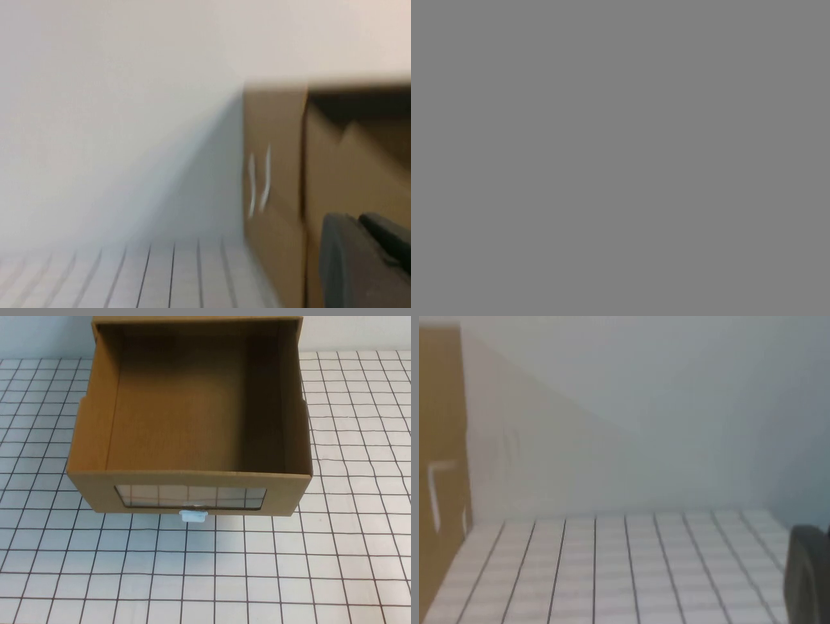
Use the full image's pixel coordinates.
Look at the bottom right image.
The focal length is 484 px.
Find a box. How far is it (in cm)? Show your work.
Pixel: (421, 467)
Edge pixels: (429, 327), (429, 608)
Size in pixels = 608 - 327 = 281 px
True size ≈ 32.6 cm
Depth = focal length · true size / size in pixels = 484 · 32.6 / 281 = 56.2 cm
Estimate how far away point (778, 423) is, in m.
0.812
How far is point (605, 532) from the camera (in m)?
0.725
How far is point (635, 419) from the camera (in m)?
0.788
